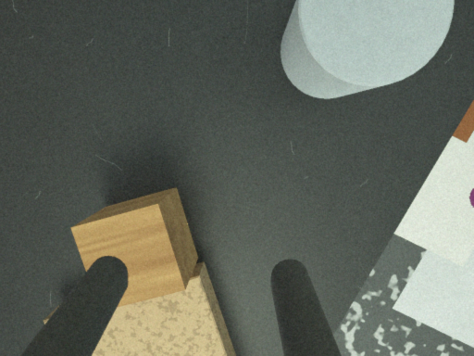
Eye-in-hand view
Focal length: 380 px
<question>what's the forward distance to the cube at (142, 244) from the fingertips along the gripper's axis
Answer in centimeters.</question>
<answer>5.2 cm along the approach axis.</answer>
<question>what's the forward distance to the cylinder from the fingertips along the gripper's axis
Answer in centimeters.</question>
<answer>1.5 cm along the approach axis.</answer>
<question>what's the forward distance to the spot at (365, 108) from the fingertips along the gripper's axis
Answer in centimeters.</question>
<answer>9.7 cm along the approach axis.</answer>
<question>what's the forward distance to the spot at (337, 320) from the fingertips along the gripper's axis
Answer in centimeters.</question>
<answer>8.7 cm along the approach axis.</answer>
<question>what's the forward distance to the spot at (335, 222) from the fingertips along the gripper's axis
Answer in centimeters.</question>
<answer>9.2 cm along the approach axis.</answer>
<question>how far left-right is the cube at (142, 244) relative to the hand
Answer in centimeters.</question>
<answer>3.3 cm to the left, approximately.</answer>
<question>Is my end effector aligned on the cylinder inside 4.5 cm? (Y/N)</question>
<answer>N</answer>
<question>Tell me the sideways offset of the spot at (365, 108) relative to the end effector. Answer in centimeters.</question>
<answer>Approximately 8.7 cm to the right.</answer>
